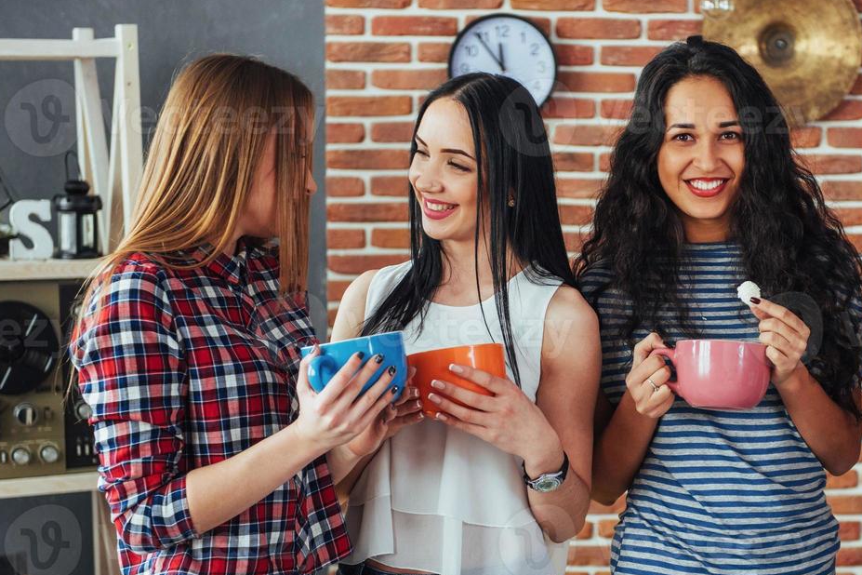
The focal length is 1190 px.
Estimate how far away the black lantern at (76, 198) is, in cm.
236.5
